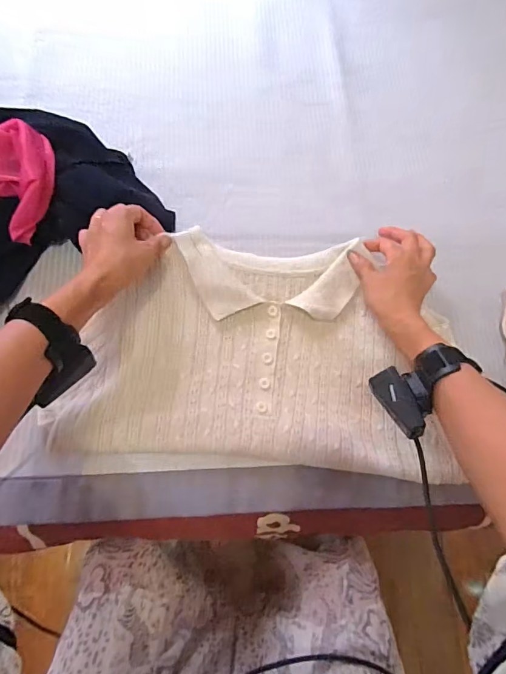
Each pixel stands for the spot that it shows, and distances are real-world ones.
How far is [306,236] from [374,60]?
36.4 cm

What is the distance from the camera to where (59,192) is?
0.528 m

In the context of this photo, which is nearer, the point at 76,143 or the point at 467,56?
the point at 76,143

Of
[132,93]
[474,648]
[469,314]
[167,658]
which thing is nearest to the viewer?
[474,648]

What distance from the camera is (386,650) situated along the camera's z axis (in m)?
0.457

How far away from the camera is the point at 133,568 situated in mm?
472

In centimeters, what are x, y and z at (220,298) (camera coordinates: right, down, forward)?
(-4.0, -4.7, 53.1)

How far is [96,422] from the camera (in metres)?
0.458

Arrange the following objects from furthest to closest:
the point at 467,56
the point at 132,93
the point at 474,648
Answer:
the point at 467,56 > the point at 132,93 > the point at 474,648

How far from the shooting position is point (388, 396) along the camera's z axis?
0.437 metres

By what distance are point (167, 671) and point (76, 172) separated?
56.7 centimetres

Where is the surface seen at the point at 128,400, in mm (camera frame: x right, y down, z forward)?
(-137, 70, 476)

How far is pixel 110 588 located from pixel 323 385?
318 mm

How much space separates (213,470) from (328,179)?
0.438 meters

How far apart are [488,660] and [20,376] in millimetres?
376

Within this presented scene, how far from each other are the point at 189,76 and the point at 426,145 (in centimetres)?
38.9

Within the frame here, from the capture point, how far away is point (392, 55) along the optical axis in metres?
0.728

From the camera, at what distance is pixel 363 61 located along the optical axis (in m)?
0.718

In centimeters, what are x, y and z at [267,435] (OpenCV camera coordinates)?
(1.6, 10.9, 48.1)

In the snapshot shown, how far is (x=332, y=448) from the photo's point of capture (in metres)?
0.479

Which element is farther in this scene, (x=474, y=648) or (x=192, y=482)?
(x=192, y=482)

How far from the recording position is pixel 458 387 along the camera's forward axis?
39.2 centimetres
